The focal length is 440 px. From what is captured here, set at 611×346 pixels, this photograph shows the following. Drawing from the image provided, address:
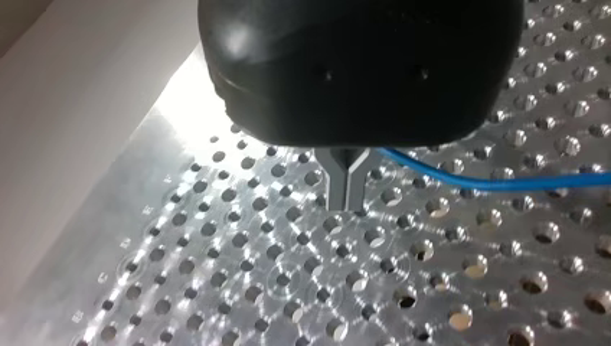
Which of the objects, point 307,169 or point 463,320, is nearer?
point 463,320

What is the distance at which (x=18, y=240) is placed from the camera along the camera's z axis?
4.286 feet

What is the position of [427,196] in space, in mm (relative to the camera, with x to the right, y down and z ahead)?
(50, 4, 187)

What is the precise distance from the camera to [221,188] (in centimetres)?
22.7

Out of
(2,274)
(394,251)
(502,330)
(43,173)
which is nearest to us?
(502,330)

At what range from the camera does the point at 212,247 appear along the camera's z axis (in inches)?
8.23

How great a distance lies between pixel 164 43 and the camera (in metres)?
1.64

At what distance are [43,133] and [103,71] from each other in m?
0.31

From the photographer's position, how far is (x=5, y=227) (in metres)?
1.36

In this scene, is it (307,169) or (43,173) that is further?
(43,173)

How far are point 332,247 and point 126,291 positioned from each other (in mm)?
104

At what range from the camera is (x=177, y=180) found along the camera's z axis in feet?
0.79

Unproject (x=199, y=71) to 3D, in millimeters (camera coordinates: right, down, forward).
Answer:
(-73, -75, 287)

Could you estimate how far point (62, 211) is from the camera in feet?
4.30

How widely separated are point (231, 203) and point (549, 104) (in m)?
0.15

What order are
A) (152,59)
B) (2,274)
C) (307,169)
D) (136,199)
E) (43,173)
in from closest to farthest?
1. (307,169)
2. (136,199)
3. (2,274)
4. (43,173)
5. (152,59)

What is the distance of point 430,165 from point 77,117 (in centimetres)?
164.3

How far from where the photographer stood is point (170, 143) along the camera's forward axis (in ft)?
0.85

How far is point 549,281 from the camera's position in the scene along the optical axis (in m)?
0.15

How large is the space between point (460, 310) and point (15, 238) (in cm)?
149.4

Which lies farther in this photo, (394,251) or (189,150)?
(189,150)

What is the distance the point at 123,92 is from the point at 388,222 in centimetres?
156.9

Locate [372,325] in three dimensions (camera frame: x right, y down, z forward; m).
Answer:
(0.023, 0.052, 0.166)
